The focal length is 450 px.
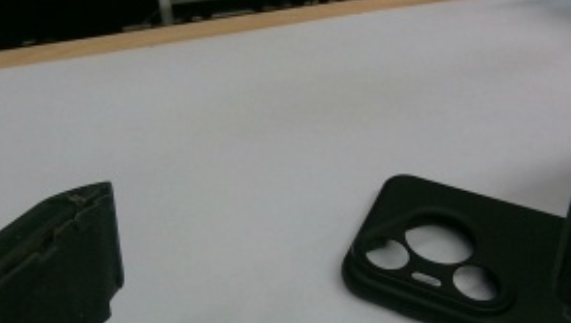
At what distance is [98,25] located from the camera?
165.2 cm

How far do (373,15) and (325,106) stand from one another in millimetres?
185

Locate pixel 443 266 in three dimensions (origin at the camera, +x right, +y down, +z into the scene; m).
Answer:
(0.063, 0.042, 0.176)

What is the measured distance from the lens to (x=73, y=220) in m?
0.076

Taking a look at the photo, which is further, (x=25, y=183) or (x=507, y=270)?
(x=25, y=183)

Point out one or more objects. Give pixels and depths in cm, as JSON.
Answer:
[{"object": "case", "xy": [466, 274], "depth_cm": 17.6}]

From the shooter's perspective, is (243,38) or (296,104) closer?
(296,104)

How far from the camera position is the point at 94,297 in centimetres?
8.0

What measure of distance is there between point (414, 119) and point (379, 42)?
4.88 inches

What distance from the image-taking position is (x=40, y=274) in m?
0.066

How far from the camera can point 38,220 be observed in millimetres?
75

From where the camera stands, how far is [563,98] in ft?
1.012

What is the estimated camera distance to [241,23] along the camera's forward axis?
481mm

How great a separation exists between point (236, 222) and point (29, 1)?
5.966 ft

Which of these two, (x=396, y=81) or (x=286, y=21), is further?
(x=286, y=21)

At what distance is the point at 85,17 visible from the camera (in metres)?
1.644

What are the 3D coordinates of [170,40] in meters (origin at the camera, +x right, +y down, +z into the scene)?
(-0.111, -0.117, 0.447)
